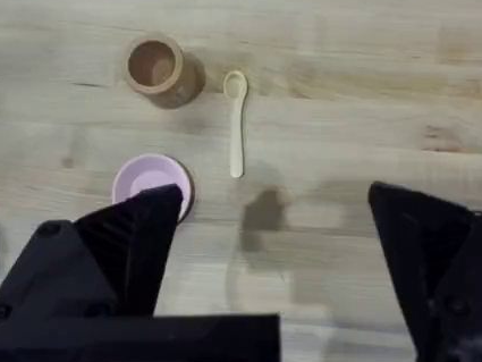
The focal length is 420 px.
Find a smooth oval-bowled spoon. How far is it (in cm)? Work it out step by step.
Location: (235, 81)
Endpoints: (235, 70), (235, 177)
Apparent span = 177 − 70 = 107 px
Physical span ≈ 11.1 cm
Distance = focal length × physical span / apparent span = 420 × 11.1 / 107 = 43.6 cm
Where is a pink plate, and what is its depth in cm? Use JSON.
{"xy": [151, 170], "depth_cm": 42.2}
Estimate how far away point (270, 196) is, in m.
0.42
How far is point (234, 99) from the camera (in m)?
0.43
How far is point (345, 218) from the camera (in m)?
0.41
